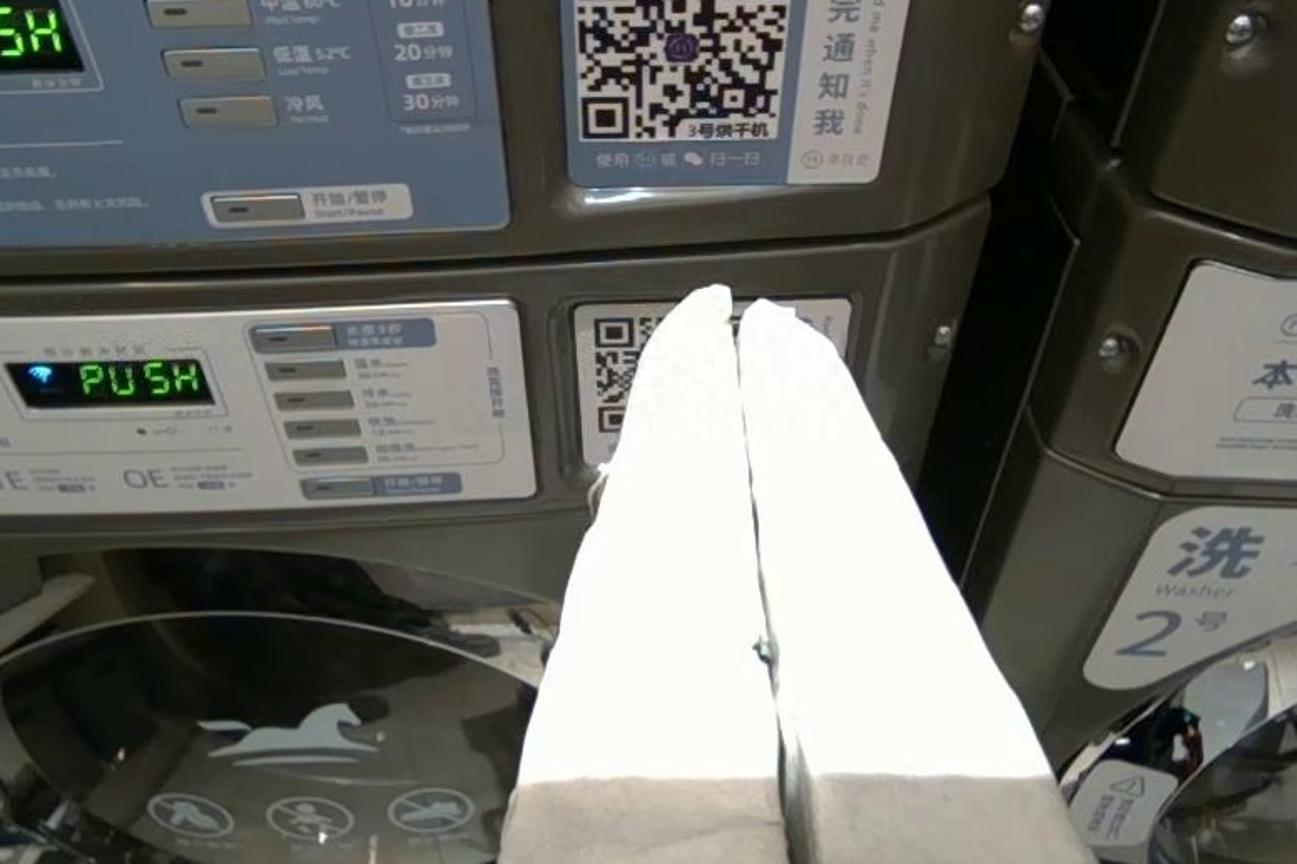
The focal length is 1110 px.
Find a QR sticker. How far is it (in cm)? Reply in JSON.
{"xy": [681, 5], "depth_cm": 30.9}
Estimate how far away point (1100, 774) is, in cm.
64.8
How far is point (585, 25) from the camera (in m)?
0.312
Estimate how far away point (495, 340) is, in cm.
38.8
